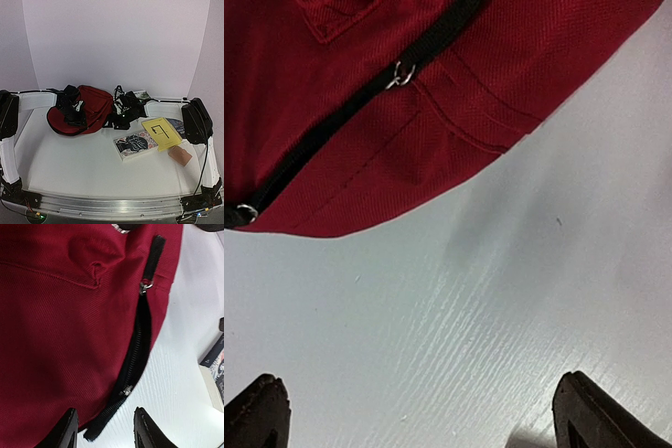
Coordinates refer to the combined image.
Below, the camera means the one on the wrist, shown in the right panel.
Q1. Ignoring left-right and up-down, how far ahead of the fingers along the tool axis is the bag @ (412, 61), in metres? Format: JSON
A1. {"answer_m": 0.072}

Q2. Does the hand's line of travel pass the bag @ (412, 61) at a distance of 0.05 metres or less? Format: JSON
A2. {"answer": false}

